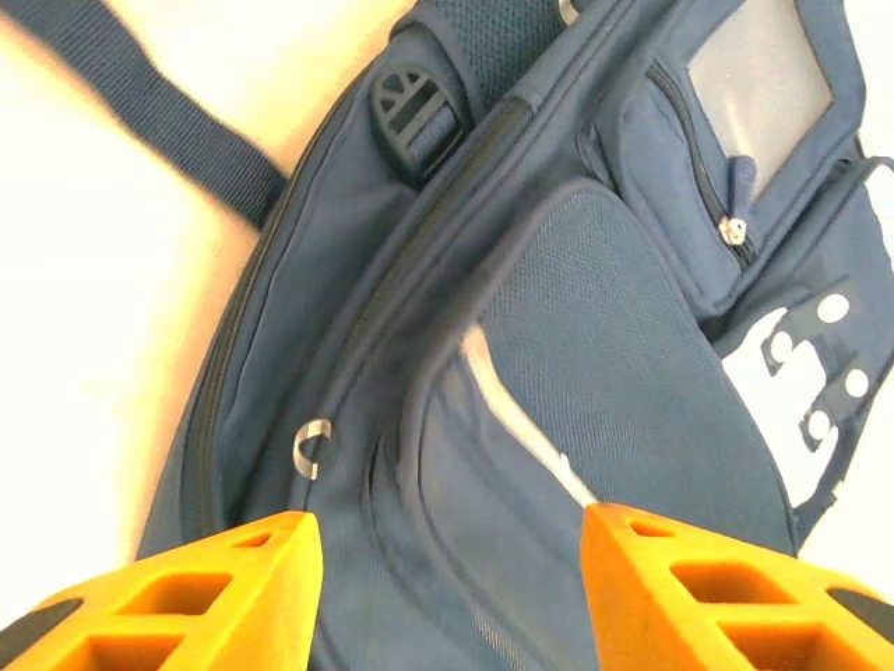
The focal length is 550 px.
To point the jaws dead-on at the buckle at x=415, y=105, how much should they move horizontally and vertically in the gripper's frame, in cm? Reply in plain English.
The lateral and vertical move bringing the gripper in line with the buckle at x=415, y=105 is 1.4 centimetres to the left and 6.0 centimetres up.

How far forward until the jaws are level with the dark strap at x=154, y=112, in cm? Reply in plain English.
Along the gripper's pointing direction, the dark strap at x=154, y=112 lies ahead of the fingertips by 12.0 centimetres.

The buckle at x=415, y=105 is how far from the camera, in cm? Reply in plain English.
From the lens, the buckle at x=415, y=105 is about 19.1 centimetres away.

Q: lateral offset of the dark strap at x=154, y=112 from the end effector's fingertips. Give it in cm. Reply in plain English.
I need to move sideways to line up with the dark strap at x=154, y=112, and the move is 9.7 centimetres to the left.

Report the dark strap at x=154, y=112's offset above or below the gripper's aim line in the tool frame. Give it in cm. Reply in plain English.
For the arm to point straight at the dark strap at x=154, y=112, its up/down shift in the gripper's own frame is 5.9 centimetres up.

